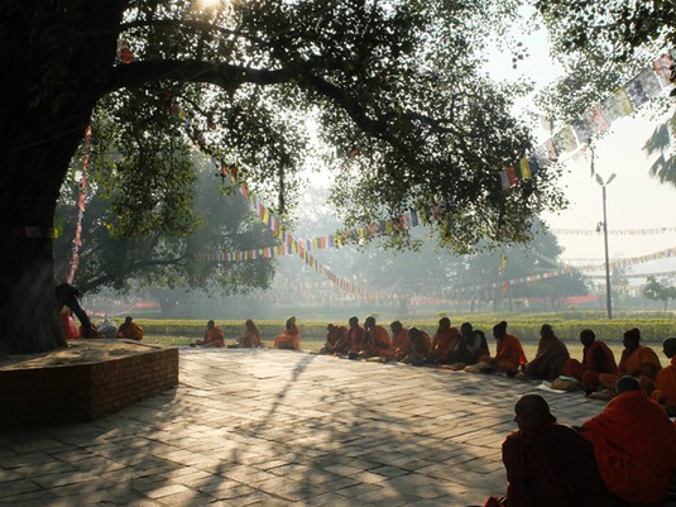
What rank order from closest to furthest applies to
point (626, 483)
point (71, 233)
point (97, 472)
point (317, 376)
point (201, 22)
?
point (626, 483) < point (97, 472) < point (201, 22) < point (317, 376) < point (71, 233)

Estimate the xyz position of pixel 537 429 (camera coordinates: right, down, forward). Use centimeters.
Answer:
(130, 114, 441)

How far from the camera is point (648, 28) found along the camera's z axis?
8.37 meters

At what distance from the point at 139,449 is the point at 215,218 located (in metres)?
34.0

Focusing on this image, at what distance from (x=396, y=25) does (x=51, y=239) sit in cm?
611

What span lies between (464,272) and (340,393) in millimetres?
60840

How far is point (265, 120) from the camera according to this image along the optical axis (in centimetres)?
1290

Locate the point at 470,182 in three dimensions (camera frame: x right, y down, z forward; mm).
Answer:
(2360, -1259, 12086)

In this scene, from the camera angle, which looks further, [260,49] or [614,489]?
[260,49]

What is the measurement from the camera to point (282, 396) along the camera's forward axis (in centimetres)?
991

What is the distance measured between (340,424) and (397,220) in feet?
24.1

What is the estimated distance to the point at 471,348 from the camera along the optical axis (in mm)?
13661

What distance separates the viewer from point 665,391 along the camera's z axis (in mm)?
8270

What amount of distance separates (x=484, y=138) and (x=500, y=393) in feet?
16.2

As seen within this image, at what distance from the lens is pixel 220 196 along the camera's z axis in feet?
132

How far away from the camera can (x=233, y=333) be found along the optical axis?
35277mm

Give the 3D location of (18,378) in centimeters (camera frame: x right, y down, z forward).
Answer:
(-357, 140, 771)

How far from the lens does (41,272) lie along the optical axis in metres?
10.2

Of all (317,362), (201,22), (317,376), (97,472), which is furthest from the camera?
(317,362)

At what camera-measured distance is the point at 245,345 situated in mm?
19698

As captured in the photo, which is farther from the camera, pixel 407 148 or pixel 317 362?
pixel 317 362

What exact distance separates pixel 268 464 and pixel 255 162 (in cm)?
762

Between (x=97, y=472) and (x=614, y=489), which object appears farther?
(x=97, y=472)
